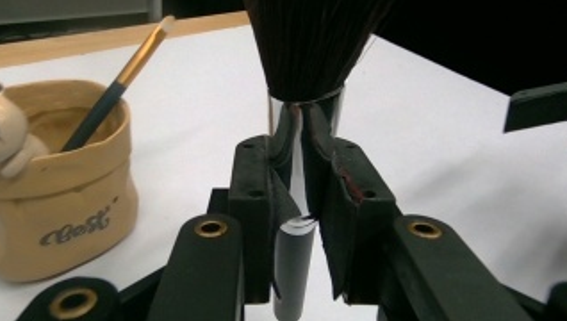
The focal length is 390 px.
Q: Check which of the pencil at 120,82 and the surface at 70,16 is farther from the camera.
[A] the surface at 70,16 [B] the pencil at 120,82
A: A
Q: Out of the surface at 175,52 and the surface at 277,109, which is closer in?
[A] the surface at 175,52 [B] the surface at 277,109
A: B
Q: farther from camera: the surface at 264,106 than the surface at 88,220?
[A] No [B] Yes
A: B
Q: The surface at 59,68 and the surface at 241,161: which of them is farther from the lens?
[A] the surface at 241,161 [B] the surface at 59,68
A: B
